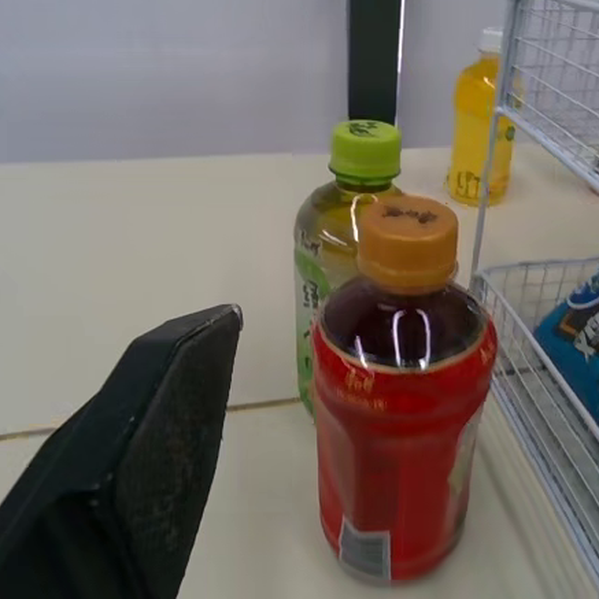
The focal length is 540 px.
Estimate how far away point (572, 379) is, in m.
0.267
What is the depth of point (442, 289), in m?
0.175
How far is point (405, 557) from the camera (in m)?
0.210
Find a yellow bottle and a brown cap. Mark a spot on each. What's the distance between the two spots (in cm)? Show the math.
Yellow bottle: at (476, 85), depth ≈ 48.1 cm
Brown cap: at (409, 235), depth ≈ 15.7 cm
Gap in the image plane ≈ 17.3 cm
Depth gap = 48.1 - 15.7 = 32.4 cm
Distance = √(gap in the image plane² + depth gap²) = √(17.3² + 32.4²) = 36.7 cm
